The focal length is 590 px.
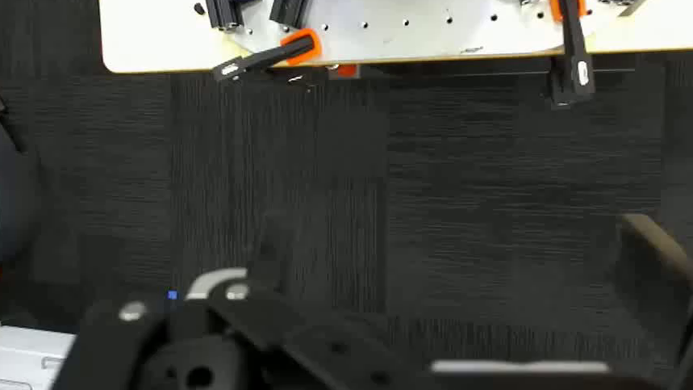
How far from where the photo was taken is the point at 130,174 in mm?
1750

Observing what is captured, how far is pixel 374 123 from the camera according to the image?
153.9 cm

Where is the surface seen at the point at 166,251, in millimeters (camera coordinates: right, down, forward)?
(-530, 166, 1743)

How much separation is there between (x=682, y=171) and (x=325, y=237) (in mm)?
877

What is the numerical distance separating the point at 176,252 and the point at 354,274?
0.541 m

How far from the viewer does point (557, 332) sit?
1.470 metres

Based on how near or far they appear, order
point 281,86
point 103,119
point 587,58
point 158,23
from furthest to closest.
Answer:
point 103,119, point 281,86, point 158,23, point 587,58

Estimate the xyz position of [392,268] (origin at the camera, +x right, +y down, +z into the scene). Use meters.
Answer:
(0.121, 0.193, 1.567)

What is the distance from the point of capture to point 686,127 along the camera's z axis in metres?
1.347

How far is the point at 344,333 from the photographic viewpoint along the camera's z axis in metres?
0.096

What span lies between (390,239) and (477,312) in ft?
0.940

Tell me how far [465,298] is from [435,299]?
7.6cm

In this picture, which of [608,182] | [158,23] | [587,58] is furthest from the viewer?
[608,182]

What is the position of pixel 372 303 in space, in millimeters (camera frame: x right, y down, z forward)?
(69, 289, 1591)

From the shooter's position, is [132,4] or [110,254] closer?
[132,4]

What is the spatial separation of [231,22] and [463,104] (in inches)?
37.48

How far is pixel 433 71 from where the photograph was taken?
4.868ft

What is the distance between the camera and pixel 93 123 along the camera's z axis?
5.793 feet

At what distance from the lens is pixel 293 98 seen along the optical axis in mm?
1591

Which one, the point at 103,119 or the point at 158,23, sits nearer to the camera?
the point at 158,23

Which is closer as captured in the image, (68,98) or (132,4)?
(132,4)

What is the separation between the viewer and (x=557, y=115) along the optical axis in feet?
4.654

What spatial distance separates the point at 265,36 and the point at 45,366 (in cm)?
121.1
